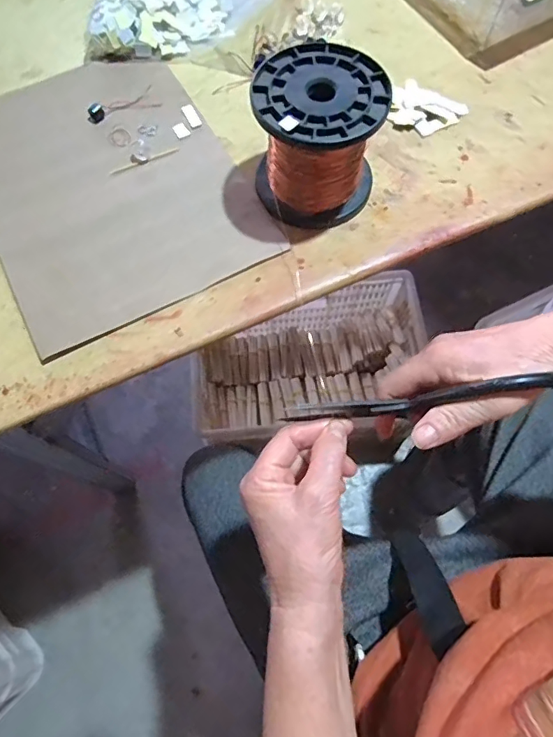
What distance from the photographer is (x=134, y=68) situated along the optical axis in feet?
1.52

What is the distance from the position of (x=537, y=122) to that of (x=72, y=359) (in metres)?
0.45

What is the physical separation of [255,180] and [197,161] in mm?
57

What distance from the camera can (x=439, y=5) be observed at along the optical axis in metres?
0.49

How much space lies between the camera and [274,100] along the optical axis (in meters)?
0.34

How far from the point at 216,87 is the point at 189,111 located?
0.04m

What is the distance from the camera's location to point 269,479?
1.052ft

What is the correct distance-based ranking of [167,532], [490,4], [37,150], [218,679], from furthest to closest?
[167,532] → [218,679] → [490,4] → [37,150]

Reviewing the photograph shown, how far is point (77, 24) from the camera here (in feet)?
1.59

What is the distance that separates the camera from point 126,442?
3.470 ft

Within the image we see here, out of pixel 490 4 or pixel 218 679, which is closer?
pixel 490 4

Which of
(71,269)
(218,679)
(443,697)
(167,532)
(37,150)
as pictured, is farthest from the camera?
(167,532)

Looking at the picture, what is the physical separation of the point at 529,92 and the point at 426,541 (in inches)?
17.72

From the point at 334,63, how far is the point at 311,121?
57 mm

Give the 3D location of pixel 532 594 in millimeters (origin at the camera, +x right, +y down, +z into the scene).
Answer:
(201, 178, 383)

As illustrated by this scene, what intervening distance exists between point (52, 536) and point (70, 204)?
2.659 ft

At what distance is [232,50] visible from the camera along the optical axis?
47.7 centimetres

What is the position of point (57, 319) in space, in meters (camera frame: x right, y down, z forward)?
(-0.165, -0.037, 0.367)

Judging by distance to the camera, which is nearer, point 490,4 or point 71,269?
point 71,269

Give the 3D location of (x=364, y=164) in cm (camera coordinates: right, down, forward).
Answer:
(7.4, -17.0, 40.5)

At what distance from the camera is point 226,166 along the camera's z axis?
42.1 centimetres

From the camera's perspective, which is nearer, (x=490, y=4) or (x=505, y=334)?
(x=505, y=334)

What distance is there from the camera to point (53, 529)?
0.99m
